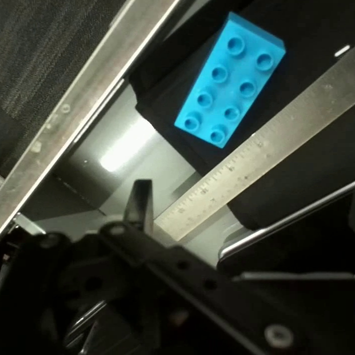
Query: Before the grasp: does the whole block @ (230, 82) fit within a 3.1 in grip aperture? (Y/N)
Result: Y
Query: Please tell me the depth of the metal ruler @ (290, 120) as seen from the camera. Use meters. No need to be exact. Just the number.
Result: 0.22
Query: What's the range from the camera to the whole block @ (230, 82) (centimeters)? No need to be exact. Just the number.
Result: 20
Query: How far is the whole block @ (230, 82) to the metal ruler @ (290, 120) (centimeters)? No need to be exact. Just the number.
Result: 5
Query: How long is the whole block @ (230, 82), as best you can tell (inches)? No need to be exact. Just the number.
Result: 3
